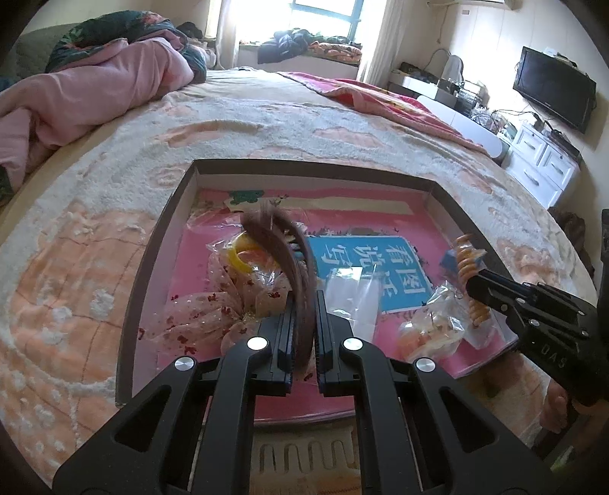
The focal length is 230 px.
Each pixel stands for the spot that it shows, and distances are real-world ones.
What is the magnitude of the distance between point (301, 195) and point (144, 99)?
611 mm

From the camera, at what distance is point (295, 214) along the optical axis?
0.749 ft

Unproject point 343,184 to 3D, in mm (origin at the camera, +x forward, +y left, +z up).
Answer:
(258, -45, 67)

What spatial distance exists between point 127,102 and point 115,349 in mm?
622

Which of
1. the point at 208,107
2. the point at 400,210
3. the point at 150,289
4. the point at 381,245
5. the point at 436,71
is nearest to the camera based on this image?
the point at 150,289

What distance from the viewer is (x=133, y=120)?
1.232ft

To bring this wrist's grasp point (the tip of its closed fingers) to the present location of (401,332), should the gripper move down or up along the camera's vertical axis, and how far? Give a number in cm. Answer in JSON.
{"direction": "down", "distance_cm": 2.3}

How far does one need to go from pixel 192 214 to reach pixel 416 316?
0.669 feet

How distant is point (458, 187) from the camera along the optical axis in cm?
38.6

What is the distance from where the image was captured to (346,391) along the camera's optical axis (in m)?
0.07

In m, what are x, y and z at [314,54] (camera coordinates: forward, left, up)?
(2.001, -0.126, 2.111)

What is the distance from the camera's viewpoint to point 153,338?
9.5cm

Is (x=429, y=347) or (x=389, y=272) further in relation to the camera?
(x=389, y=272)

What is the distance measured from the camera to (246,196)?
0.778 feet

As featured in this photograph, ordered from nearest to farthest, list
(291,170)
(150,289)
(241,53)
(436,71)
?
1. (150,289)
2. (291,170)
3. (241,53)
4. (436,71)

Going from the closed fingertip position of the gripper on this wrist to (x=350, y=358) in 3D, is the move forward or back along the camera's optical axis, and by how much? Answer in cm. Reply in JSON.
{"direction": "back", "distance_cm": 5.9}

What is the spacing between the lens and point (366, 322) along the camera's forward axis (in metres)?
0.13

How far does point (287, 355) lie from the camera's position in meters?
0.07

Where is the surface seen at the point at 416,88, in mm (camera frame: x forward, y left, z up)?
(1880, -1198, 1642)

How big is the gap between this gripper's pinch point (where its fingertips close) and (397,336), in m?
0.08

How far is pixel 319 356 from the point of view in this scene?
7.4 centimetres

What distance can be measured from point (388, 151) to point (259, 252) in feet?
1.28

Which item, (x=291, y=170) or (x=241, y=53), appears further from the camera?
(x=241, y=53)

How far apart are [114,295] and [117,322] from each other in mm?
24

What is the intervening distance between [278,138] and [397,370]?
14.93 inches

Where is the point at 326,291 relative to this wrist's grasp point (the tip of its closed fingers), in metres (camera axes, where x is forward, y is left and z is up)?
(0.025, -0.015, 0.002)

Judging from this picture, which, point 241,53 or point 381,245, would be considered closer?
point 381,245
